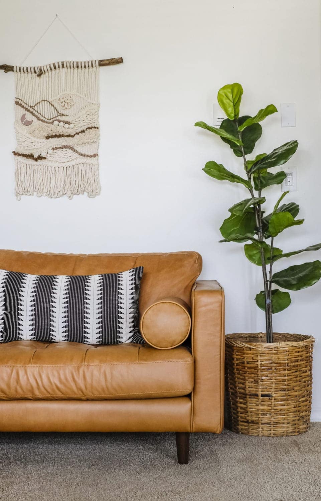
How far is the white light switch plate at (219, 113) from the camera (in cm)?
252.1
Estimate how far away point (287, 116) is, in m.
2.486
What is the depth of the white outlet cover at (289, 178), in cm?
248.0
